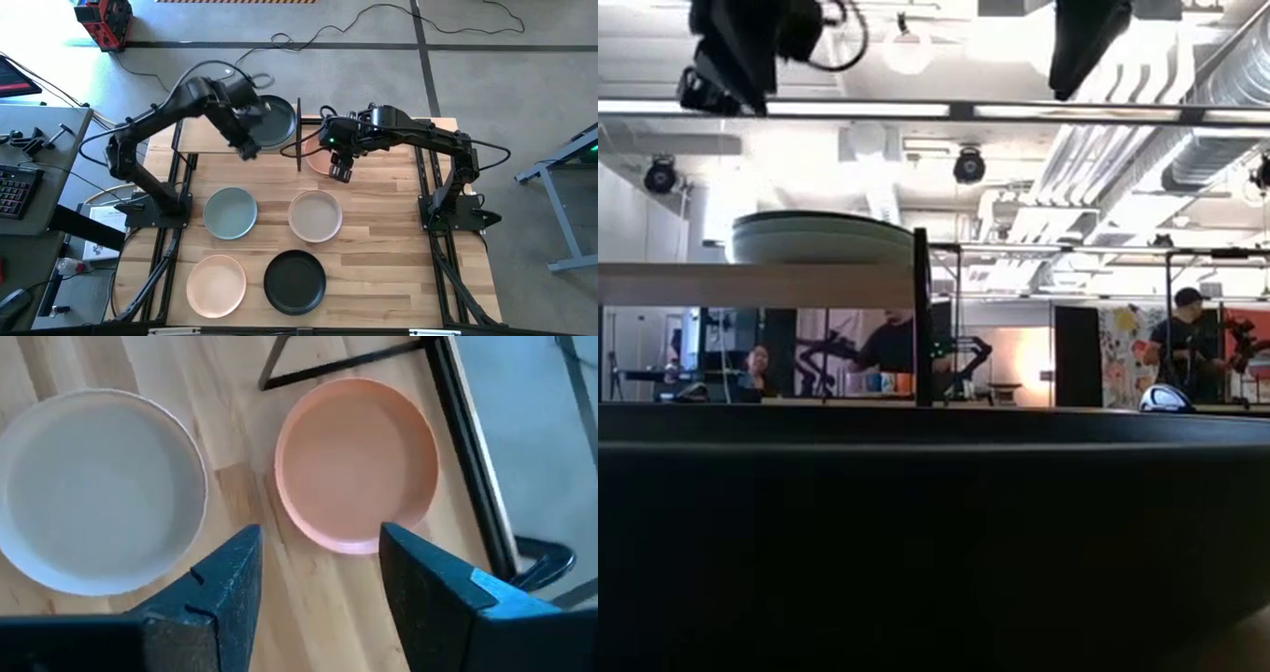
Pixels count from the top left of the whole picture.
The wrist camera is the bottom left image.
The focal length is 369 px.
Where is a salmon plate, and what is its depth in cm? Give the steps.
Location: (357, 478)
Endpoints: (286, 510), (424, 417)
Apparent span = sqrt((424 - 286)^2 + (510 - 417)^2) = 166 px
True span: about 18.7 cm
Distance from the camera = focal length * true span / apparent span = 369 * 18.7 / 166 = 41.6 cm
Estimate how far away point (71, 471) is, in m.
0.34
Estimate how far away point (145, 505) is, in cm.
35.6
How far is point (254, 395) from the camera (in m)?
0.39
